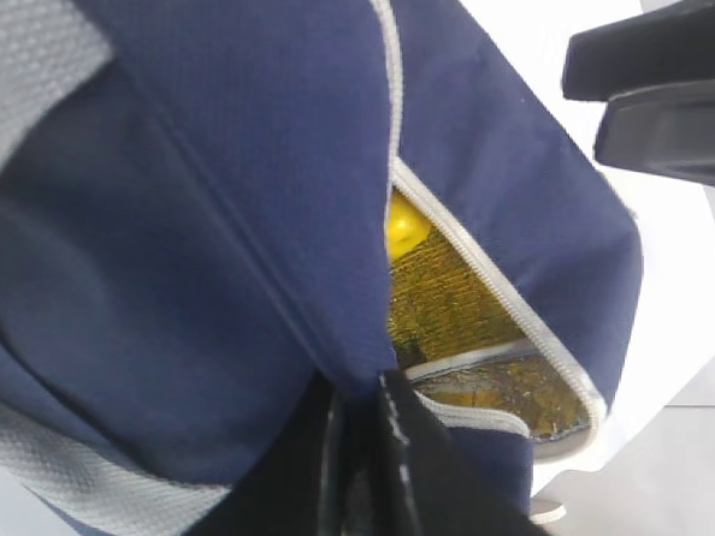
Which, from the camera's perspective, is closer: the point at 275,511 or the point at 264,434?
the point at 275,511

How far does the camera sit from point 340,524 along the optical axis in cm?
10.2

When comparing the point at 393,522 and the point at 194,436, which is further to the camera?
the point at 194,436

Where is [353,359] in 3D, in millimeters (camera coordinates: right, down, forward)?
(-1, 16, 101)

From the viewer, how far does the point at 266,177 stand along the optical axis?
0.302 feet

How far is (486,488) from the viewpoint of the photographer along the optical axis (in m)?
0.08

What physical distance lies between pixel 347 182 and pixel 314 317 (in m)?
0.02

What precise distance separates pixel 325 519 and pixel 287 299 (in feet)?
0.11

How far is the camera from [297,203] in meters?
0.10

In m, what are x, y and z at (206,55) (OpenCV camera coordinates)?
(-0.022, -0.032, 0.087)

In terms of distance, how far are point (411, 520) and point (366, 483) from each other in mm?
38

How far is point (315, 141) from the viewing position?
97mm

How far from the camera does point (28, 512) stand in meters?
0.26

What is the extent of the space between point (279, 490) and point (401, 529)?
16 mm

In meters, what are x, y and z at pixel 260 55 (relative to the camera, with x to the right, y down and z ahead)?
(-0.015, -0.033, 0.092)

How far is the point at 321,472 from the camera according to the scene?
82 millimetres

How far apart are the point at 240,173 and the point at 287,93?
0.051ft

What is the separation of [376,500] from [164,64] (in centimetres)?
8.0

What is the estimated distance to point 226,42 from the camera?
0.292ft

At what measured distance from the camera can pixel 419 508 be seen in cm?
7.3
